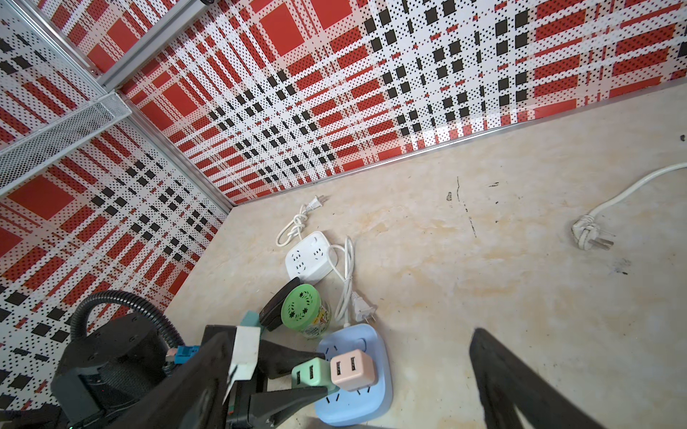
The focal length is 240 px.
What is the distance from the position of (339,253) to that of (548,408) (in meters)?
0.437

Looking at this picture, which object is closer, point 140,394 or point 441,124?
point 140,394

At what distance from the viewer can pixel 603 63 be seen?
0.423 metres

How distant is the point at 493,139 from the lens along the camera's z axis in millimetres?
498

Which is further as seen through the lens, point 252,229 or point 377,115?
point 252,229

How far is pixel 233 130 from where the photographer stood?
27.72 inches

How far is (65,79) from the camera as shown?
1.962 ft

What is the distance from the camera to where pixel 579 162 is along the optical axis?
376mm

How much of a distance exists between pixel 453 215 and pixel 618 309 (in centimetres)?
21.9

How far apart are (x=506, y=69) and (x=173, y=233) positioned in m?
0.969

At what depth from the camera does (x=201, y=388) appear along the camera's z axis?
79 millimetres

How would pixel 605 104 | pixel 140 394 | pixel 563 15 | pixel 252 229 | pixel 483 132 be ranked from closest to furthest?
pixel 140 394
pixel 563 15
pixel 605 104
pixel 483 132
pixel 252 229

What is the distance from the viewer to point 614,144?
36.8 cm

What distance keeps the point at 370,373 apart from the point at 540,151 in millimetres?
449

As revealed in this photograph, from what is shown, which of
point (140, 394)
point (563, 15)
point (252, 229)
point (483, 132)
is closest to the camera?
point (140, 394)

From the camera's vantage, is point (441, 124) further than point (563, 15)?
Yes

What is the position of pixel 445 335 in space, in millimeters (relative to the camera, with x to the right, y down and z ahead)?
(132, 146, 313)

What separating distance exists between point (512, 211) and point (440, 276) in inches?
5.99

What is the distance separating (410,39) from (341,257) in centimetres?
42.9

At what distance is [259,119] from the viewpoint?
665 millimetres

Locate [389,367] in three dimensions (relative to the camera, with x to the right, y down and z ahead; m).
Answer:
(0.059, 0.181, 0.308)

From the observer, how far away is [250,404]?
235mm

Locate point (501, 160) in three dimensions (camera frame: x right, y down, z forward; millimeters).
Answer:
(301, -98, 452)
